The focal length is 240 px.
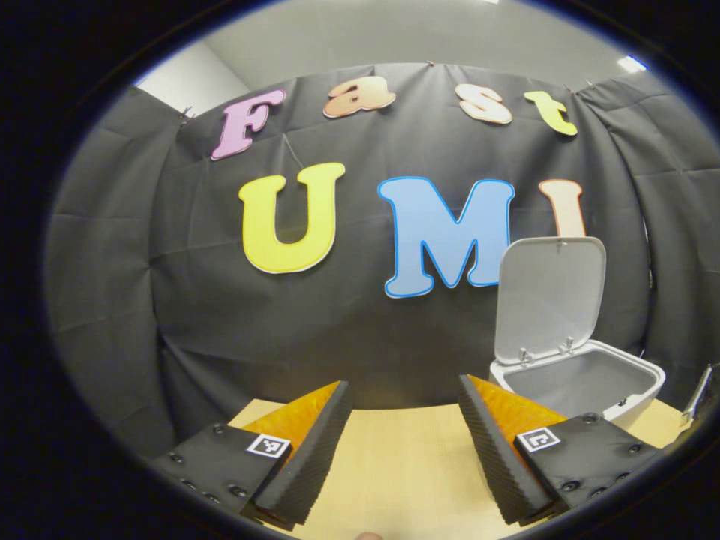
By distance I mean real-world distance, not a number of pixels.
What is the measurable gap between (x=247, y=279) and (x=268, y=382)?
0.372 metres

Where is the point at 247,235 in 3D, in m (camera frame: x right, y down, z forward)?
(-0.349, -0.120, 0.675)

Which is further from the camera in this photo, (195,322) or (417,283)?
(195,322)

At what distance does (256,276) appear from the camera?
0.665 m

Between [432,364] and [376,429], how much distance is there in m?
0.257

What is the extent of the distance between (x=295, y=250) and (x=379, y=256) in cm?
23.3

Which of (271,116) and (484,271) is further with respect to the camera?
(271,116)

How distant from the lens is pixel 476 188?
0.584 metres

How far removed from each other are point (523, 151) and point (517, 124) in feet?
0.500

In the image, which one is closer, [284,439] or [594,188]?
[284,439]

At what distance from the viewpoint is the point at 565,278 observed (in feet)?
0.944

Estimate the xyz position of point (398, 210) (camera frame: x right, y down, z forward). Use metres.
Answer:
(0.099, -0.180, 0.611)

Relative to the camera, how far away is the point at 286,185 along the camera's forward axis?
0.668 metres

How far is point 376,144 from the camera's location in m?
0.637

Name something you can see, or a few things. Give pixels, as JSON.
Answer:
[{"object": "garbage bin", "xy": [580, 379]}]

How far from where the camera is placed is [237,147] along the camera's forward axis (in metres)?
0.715

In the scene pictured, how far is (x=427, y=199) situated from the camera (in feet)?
1.972

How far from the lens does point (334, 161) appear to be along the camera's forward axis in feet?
2.139
